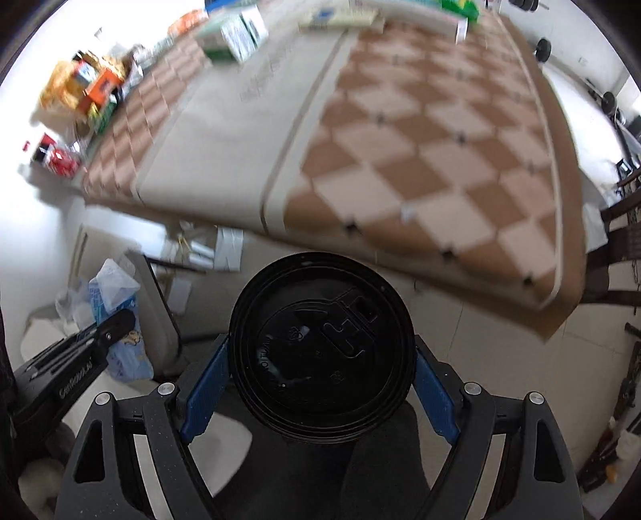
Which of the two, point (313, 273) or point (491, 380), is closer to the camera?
point (313, 273)

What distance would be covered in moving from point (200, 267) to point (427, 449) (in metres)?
1.29

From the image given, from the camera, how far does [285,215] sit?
226 mm

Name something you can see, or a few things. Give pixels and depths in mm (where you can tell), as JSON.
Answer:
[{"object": "black round cup lid", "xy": [321, 344], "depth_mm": 108}, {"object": "table", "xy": [401, 132]}]

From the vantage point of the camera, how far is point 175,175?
0.27 meters

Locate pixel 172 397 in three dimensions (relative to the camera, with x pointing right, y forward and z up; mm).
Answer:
(-54, 71, -46)

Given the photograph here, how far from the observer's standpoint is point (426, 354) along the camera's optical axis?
0.10 m

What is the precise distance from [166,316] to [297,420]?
2.329 feet

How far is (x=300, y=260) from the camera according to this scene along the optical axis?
0.12 metres

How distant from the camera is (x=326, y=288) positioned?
0.372 ft

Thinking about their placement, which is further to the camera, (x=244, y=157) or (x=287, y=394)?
(x=244, y=157)

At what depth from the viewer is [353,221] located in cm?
20.3

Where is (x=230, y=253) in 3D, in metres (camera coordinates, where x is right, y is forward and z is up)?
(-0.407, 1.091, 0.090)

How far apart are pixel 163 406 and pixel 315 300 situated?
0.08 metres

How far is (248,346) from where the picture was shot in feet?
0.36

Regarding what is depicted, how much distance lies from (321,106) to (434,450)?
1.10 m

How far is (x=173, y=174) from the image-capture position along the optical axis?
267 millimetres
